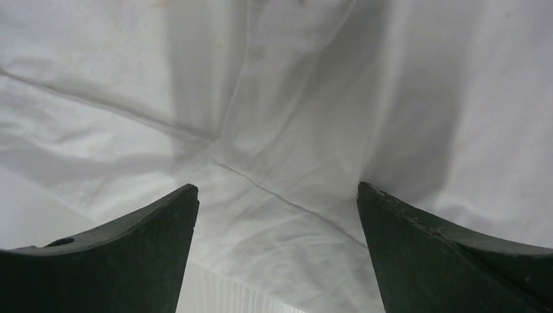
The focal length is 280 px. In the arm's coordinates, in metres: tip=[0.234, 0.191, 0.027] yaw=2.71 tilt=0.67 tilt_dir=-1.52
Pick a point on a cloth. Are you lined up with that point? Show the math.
Cloth: at (280, 130)
Where the gripper would land if it went straight down: (286, 180)
Error right in the image ~ -0.004 m
Error up in the image ~ 0.029 m
Image right, in the arm's axes = (cos(yaw), sin(yaw)) = (cos(2.71), sin(2.71)) = (-0.908, 0.418)
Image up, in the arm's axes = (-sin(yaw), cos(yaw)) = (-0.418, -0.908)
Move = error right * image right + error up * image up = -0.004 * (-0.908, 0.418) + 0.029 * (-0.418, -0.908) = (-0.008, -0.028) m
New position = tip + move = (0.234, 0.191) + (-0.008, -0.028) = (0.226, 0.163) m
Distance to move = sqrt((-0.008)**2 + (-0.028)**2) = 0.029 m
Lined up (within 0.02 m)? 0.029 >= 0.02, so no
